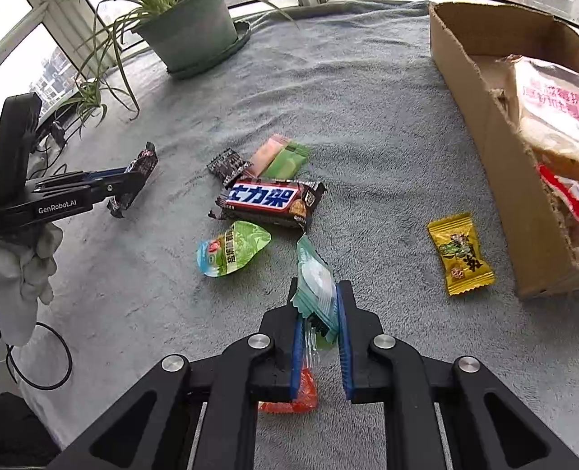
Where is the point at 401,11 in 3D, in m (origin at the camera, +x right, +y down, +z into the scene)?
(0.146, -0.304, 0.264)

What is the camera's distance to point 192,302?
188mm

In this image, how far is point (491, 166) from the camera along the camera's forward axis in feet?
0.45

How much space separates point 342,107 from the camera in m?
0.22

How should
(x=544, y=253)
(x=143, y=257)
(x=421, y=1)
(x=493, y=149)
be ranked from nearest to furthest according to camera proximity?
(x=544, y=253) → (x=493, y=149) → (x=143, y=257) → (x=421, y=1)

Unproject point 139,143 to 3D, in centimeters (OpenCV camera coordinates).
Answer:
(-20.0, -11.5, 31.2)

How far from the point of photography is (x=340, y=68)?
0.24 meters

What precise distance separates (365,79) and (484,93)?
0.14m

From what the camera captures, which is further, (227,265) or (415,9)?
(415,9)

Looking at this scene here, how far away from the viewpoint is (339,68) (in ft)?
0.80

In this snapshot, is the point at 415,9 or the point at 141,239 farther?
the point at 415,9

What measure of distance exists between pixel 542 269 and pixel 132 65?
0.82m

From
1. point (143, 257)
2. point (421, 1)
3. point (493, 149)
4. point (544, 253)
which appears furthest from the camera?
point (421, 1)

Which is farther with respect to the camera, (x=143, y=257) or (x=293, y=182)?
(x=143, y=257)

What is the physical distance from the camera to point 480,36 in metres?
0.17

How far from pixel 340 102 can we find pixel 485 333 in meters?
0.21

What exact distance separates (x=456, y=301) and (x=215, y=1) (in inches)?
17.06

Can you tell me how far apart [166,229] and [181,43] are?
268 millimetres

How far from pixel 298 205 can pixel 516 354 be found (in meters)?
0.16

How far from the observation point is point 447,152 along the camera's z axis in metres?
0.17

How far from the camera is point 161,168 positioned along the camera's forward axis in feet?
0.88

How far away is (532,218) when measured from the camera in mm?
94

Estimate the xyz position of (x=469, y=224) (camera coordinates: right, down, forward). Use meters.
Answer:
(0.107, -0.005, 0.141)
